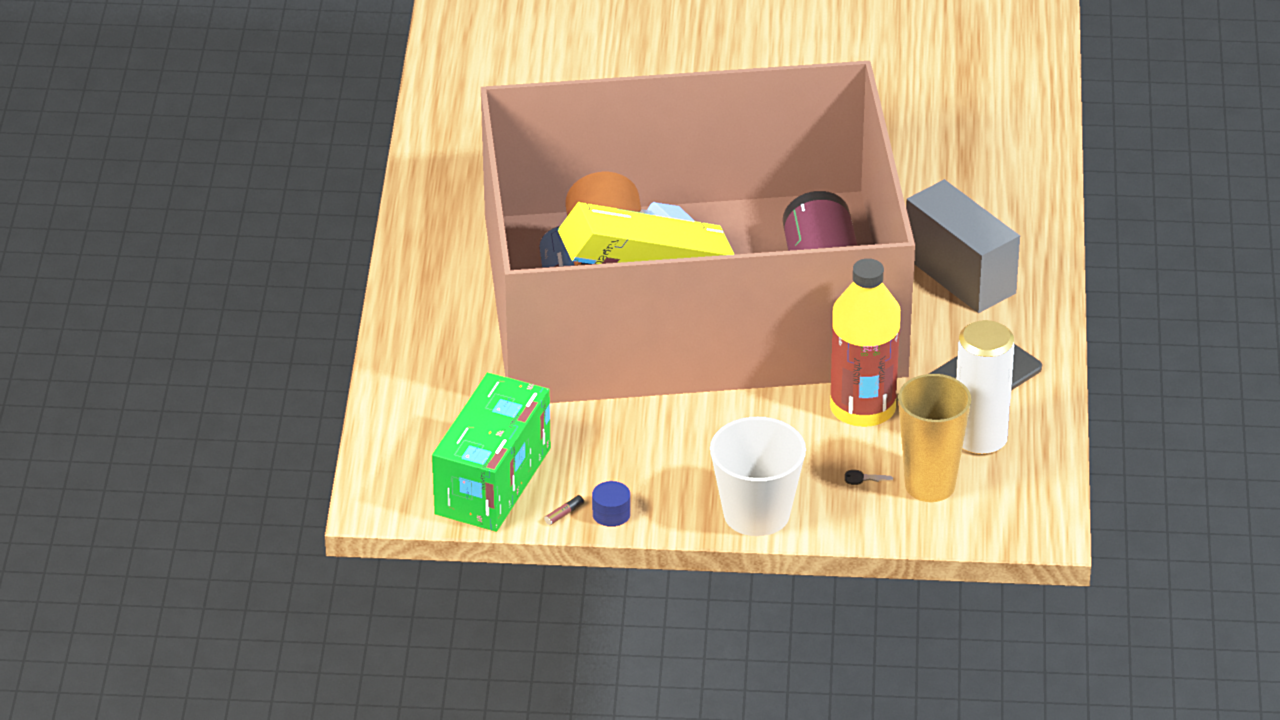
camera depth of the key at (861,477) - 436 cm
the box at (491,451) ↔ the key at (861,477) distance - 37 cm
estimated depth of the box at (491,451) - 428 cm
distance between the spot at (685,190) and the cup at (932,434) - 53 cm
front-most of the cup at (932,434), the spot at (201,357) - the cup at (932,434)
the spot at (553,319) depth (from camera) - 438 cm
